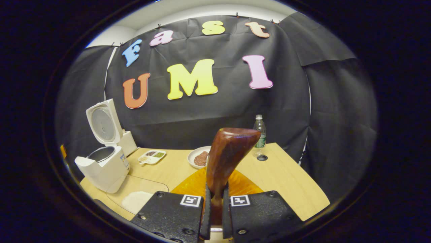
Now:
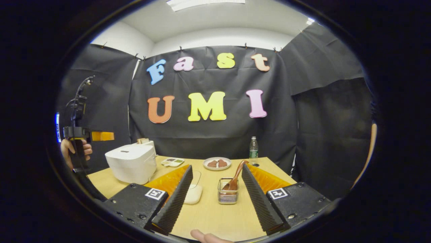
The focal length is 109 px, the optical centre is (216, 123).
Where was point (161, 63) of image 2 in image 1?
[137, 43]
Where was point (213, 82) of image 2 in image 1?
[198, 50]
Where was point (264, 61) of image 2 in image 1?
[262, 29]
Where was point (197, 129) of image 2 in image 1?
[181, 110]
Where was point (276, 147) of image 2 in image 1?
[285, 128]
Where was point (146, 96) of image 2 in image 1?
[122, 80]
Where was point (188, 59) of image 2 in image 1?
[166, 33]
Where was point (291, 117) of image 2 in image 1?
[301, 91]
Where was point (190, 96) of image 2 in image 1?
[168, 69]
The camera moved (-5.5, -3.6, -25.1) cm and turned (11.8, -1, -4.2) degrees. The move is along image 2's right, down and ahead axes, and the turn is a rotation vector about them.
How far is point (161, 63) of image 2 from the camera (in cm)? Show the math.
Same point in image 1: (137, 43)
Lens distortion: too large to triangulate
Estimated depth ≈ 95.5 cm
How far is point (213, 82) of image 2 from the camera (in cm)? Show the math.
Same point in image 1: (198, 50)
Lens distortion: too large to triangulate
Estimated depth ≈ 99.5 cm
